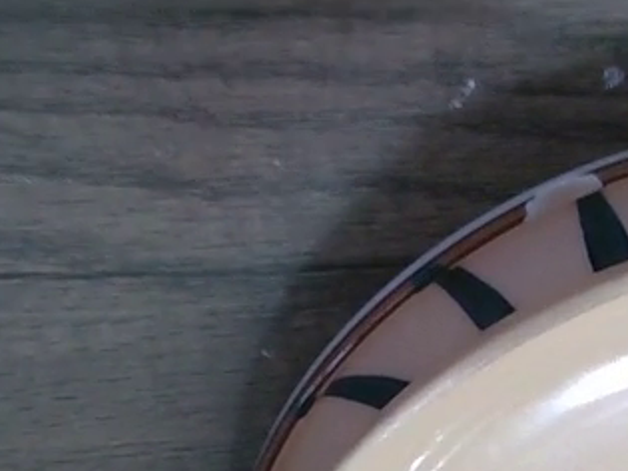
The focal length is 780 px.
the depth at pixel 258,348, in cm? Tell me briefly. The z-distance from the camera to pixel 258,348 is 15.5 cm.
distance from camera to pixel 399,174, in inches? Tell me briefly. The distance from the camera to pixel 399,174 is 5.6 in.
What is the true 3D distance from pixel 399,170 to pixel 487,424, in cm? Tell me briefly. Between pixel 399,170 and pixel 487,424, the distance is 4.9 cm.
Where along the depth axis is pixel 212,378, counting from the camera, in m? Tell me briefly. In camera coordinates, pixel 212,378 has a depth of 0.158 m.
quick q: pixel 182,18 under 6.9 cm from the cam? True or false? False.
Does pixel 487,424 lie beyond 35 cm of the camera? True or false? False.
